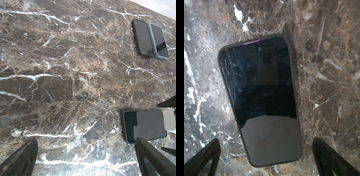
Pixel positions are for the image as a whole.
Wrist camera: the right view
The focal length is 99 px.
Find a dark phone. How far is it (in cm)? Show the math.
Position in the image: (261, 99)
Edge pixels: (232, 110), (294, 95)
Size in pixels = √((294 - 232)² + (110 - 95)²) = 64 px
Actual size ≈ 7.4 cm
Distance = focal length × actual size / size in pixels = 99 × 7.4 / 64 = 11.4 cm
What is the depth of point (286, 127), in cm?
12.7
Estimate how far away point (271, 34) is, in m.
0.104
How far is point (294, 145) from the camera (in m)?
0.135
